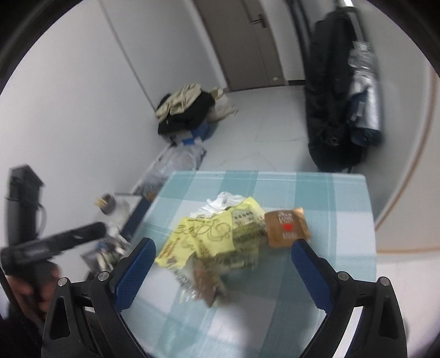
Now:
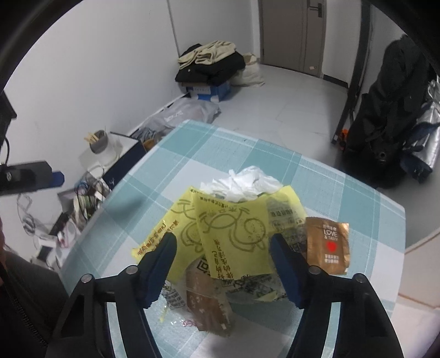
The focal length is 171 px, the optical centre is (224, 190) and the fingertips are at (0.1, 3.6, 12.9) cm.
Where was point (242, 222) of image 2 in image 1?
[215, 227]
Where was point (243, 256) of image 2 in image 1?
[216, 244]
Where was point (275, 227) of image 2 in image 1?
[237, 224]
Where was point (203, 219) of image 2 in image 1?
[191, 231]
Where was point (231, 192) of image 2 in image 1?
[209, 212]
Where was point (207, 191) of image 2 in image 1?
[194, 216]
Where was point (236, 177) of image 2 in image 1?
[212, 202]
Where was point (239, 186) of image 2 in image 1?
[214, 207]
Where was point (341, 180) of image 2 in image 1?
[293, 178]
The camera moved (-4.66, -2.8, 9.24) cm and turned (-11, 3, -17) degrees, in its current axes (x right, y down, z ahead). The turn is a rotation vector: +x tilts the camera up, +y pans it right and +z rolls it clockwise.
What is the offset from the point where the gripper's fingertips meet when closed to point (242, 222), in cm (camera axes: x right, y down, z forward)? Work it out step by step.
Same point in image 1: (215, 227)
Lens distortion: small
With the camera's turn undone = (215, 227) rotated by (11, -3, 17) degrees = (201, 189)
Disparity in x = 201 − 242 = -41 px
Pixels from centre = 201 − 224 = -23 px
Depth = (focal length × move right − pixels from centre × move ahead) ÷ disparity = (171 × (-4.66) − (-23) × 9.24) ÷ (-41) = (-796.86 − (-212.52)) ÷ (-41) = -584.34 ÷ (-41) = 14.3 cm
Right of the camera = (x − centre x) × depth ÷ focal length = (242 − 224) × 14.3 ÷ 171 = 1.5 cm
Down from the camera = (y − centre y) × depth ÷ focal length = (222 − 190) × 14.3 ÷ 171 = 2.7 cm
Offset = (right, down, depth) − fingertips = (1.5, 2.7, 14.3) − (0.1, 3.6, 12.9) = (1.4, -0.9, 1.4) cm
Between the fingers? maybe
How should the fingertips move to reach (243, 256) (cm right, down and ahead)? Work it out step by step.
Same point in image 1: (216, 244)
Lens distortion: small
With the camera's turn undone = (216, 244) rotated by (11, -3, 17) degrees = (197, 204)
Disparity in y = 204 − 256 = -52 px
Pixels from centre = 204 − 190 = 14 px
Depth = (focal length × move down − pixels from centre × move ahead) ÷ disparity = (171 × (-2.8) − 14 × 9.24) ÷ (-52) = (-478.8 − 129.36) ÷ (-52) = -608.16 ÷ (-52) = 11.7 cm
Right of the camera ≈ 1.4 cm
Down from the camera ≈ 4.8 cm
Offset = (right, down, depth) − fingertips = (1.4, 4.8, 11.7) − (0.1, 3.6, 12.9) = (1.3, 1.2, -1.2) cm
Between the fingers? yes
